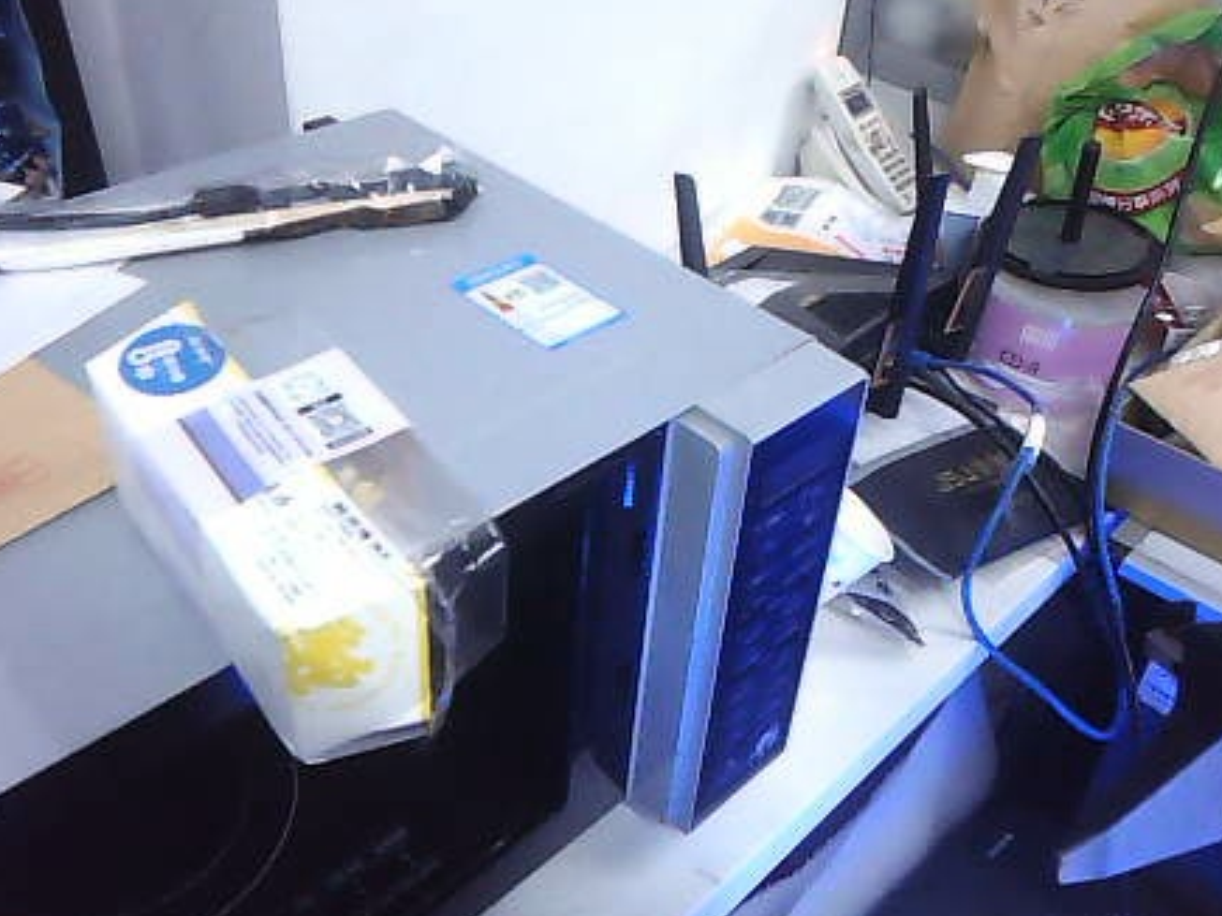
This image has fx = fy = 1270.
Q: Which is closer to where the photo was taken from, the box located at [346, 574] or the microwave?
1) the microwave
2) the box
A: 2)
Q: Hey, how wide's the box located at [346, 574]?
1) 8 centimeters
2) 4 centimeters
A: 1)
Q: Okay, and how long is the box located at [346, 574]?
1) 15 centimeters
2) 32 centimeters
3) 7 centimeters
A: 1)
